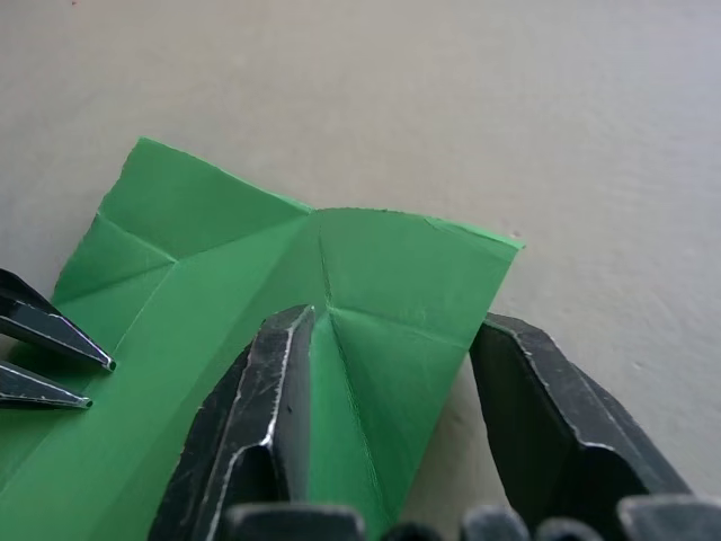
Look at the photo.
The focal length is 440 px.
Measured from the camera, the spot at (610,183) is 120 millimetres away.
Measured from the camera, the spot at (414,173) is 141 millimetres away.
Measured from the camera, the spot at (95,452) is 119 millimetres away.
Measured from the camera, the spot at (535,132) is 135 millimetres away.
Measured from the camera, the spot at (99,99) is 209 millimetres away.
